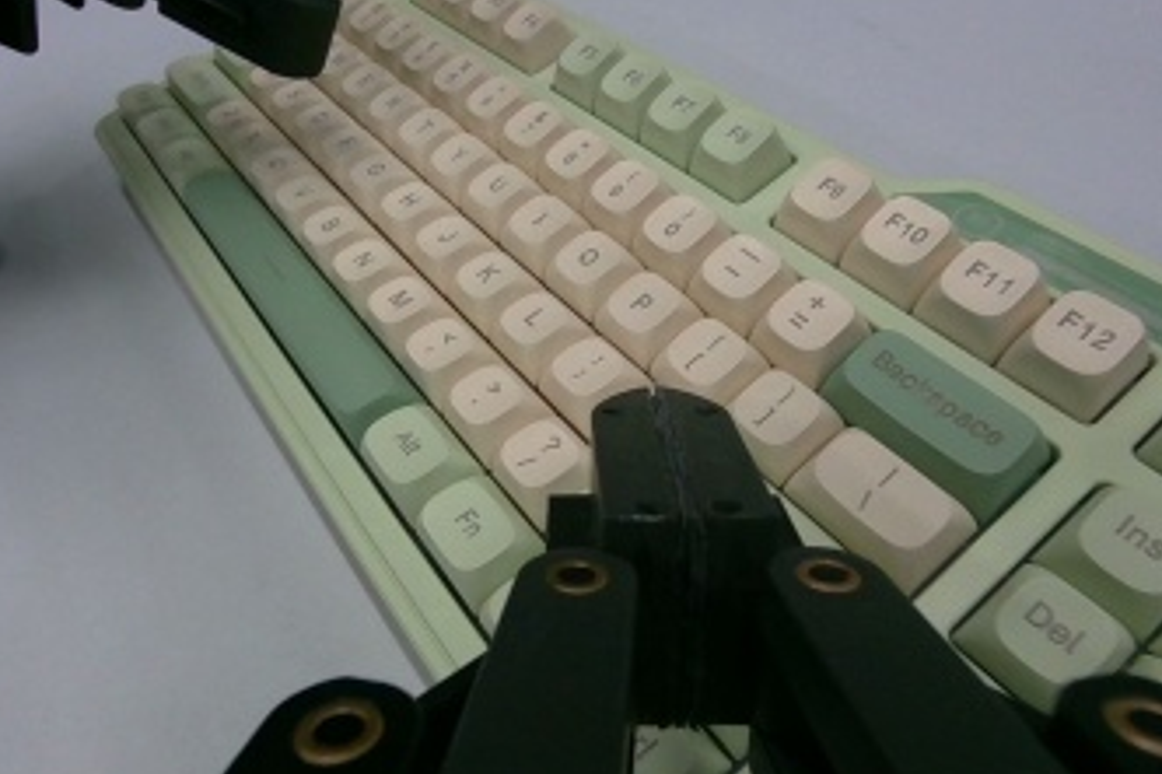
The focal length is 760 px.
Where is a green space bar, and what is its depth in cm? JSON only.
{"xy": [355, 376], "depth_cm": 16.6}
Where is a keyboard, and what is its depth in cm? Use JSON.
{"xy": [491, 229], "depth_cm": 18.9}
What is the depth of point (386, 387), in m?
0.163
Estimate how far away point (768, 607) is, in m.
0.067
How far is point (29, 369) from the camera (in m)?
0.227
